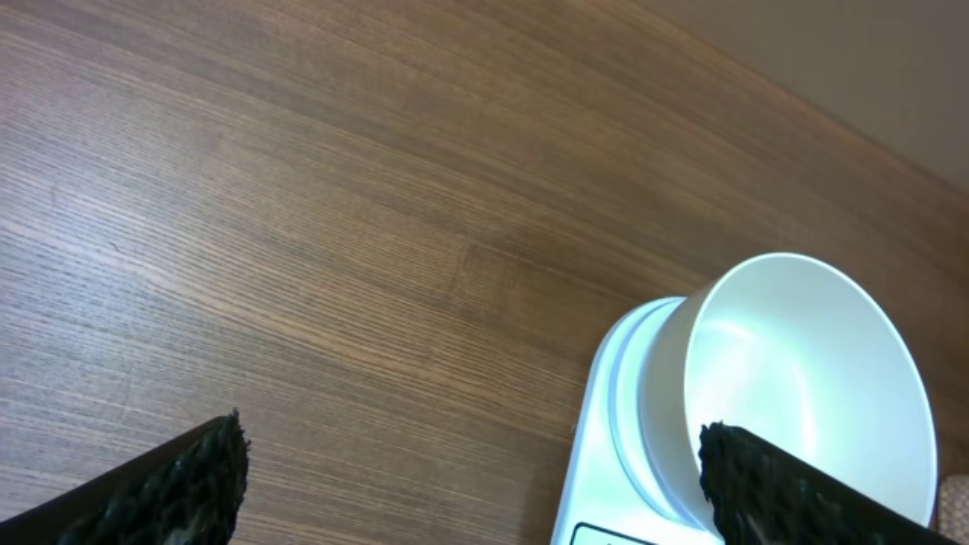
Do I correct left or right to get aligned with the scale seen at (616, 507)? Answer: Easy: right.
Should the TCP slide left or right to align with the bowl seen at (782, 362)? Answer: That's right.
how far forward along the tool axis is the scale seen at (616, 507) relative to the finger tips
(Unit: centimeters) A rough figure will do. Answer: Something like 12 cm.
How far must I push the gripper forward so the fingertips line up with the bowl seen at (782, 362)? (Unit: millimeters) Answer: 194 mm forward.
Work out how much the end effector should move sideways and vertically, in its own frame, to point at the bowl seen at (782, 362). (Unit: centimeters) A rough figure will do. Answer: Move the gripper 20 cm right and 12 cm down.
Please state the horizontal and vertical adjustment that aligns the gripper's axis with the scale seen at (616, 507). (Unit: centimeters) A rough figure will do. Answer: Move 8 cm right and 18 cm down.
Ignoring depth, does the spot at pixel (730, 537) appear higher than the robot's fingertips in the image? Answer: No.
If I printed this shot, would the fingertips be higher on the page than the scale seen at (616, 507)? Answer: Yes.
